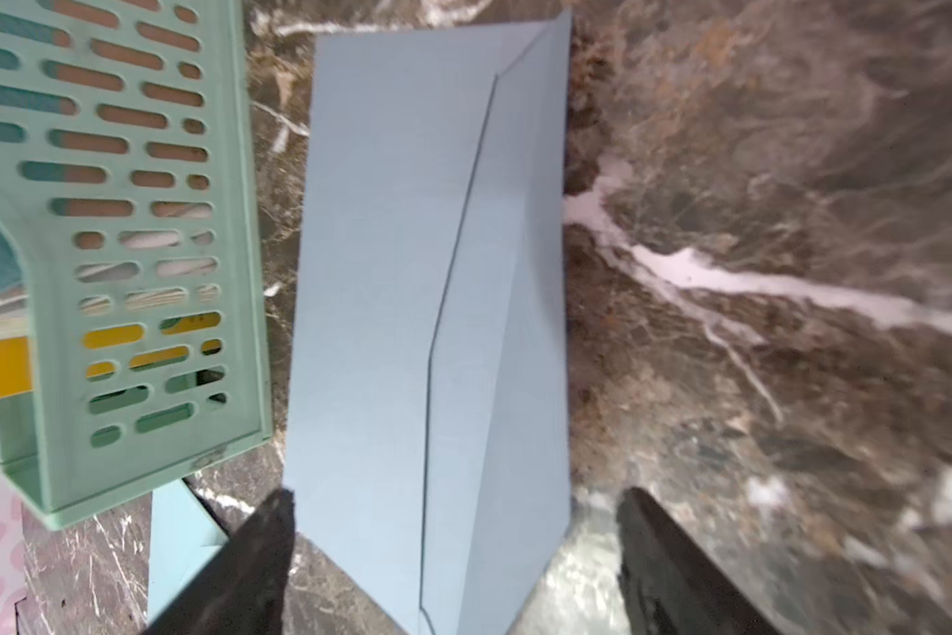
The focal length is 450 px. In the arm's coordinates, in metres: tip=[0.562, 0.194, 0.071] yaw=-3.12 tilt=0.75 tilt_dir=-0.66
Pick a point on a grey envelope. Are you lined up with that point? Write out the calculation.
Grey envelope: pixel (425, 466)
Spot straight below the gripper: (563, 431)
Gap right in the picture ≈ -0.056 m
Gap up in the picture ≈ -0.025 m
Picture right, in the arm's axes = (cos(yaw), sin(yaw)) = (cos(-3.12), sin(-3.12)) = (-1.000, -0.022)
Picture up, in the arm's axes = (-sin(yaw), cos(yaw)) = (0.022, -1.000)
Move = gap right · picture right + gap up · picture up = -0.056 · (-1.000, -0.022) + (-0.025) · (0.022, -1.000) = (0.055, 0.026) m
Target = tip + move = (0.562, 0.194) + (0.055, 0.026) = (0.617, 0.220) m
Distance to move = √(0.055² + 0.026²) = 0.061 m
Lined up (within 0.02 m)? 0.061 ≥ 0.02, so no
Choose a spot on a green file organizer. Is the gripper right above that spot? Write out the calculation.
Green file organizer: pixel (29, 22)
Spot straight below the gripper: (563, 431)
Gap right in the picture ≈ -0.171 m
Gap up in the picture ≈ 0.129 m
Picture right, in the arm's axes = (cos(yaw), sin(yaw)) = (cos(-3.12), sin(-3.12)) = (-1.000, -0.022)
Picture up, in the arm's axes = (-sin(yaw), cos(yaw)) = (0.022, -1.000)
Move = gap right · picture right + gap up · picture up = -0.171 · (-1.000, -0.022) + 0.129 · (0.022, -1.000) = (0.174, -0.125) m
Target = tip + move = (0.562, 0.194) + (0.174, -0.125) = (0.736, 0.069) m
Distance to move = √(0.174² + (-0.125)²) = 0.214 m
Lined up (within 0.02 m)? 0.214 ≥ 0.02, so no
